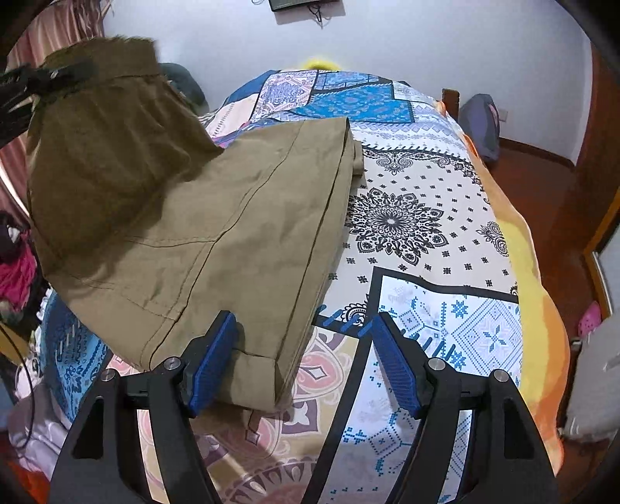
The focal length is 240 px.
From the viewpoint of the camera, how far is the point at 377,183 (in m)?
0.252

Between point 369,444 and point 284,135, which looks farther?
point 284,135

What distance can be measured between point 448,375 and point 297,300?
8.8cm

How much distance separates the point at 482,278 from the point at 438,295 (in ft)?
0.144

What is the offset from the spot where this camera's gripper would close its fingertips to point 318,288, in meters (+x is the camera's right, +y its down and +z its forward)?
(0.008, -0.019, 0.010)

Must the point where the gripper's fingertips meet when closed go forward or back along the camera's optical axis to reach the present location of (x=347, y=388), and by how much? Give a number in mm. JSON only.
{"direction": "back", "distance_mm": 19}

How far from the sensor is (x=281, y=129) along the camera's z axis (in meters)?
0.270

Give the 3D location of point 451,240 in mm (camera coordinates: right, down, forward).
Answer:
(129, -15, 179)

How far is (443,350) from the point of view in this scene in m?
0.125

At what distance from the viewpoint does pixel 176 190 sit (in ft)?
0.645

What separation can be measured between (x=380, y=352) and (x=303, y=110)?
461mm

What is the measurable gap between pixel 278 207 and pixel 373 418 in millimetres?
150

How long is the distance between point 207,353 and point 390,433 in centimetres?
10.0

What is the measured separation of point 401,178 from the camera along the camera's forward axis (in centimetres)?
25.3

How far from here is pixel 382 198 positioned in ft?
0.769

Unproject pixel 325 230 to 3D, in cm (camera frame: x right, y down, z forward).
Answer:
(1.5, -1.9, 16.4)

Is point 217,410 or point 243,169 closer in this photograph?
point 217,410

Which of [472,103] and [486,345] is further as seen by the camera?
[472,103]

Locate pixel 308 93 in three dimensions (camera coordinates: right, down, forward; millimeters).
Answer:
(14, -472, 571)

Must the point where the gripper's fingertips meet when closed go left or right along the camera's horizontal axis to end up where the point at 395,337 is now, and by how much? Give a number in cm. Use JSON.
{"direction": "right", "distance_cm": 3.7}

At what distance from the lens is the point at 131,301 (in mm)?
124

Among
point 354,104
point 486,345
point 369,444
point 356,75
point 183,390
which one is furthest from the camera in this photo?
point 356,75

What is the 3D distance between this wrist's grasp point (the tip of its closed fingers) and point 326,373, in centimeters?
3.0

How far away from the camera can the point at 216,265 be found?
0.456 feet

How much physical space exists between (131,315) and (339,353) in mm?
127

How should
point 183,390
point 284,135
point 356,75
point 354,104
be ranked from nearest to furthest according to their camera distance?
point 183,390 < point 284,135 < point 354,104 < point 356,75

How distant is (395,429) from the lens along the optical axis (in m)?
0.095
